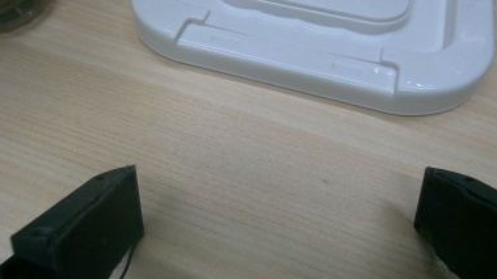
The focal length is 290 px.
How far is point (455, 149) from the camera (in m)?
0.11
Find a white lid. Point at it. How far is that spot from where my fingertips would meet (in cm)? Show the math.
Where the fingertips would meet: at (275, 173), depth ≈ 11.2 cm
White lid: at (392, 55), depth ≈ 11.7 cm
Ahead = object depth - fingertip depth = 11.7 - 11.2 = 0.5 cm
Right of the fingertips ≈ 4.9 cm
Down from the fingertips ≈ -4.8 cm
Straight-line distance = sqrt(ahead^2 + right^2 + down^2) = sqrt(0.5^2 + 4.9^2 + (-4.8)^2) = 6.9 cm
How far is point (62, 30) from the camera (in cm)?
14.1
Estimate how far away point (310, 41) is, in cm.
12.7
